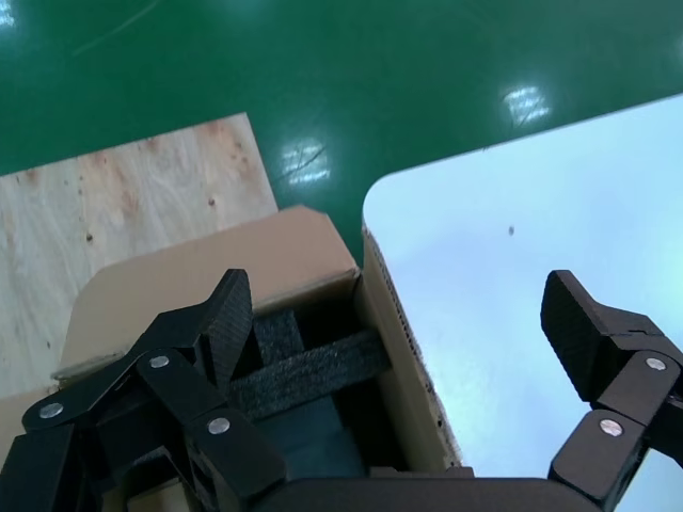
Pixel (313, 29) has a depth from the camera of 0.494 m.
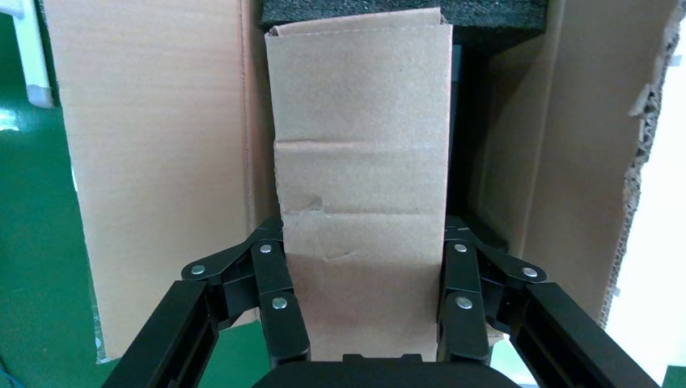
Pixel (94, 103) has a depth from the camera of 0.273 m.
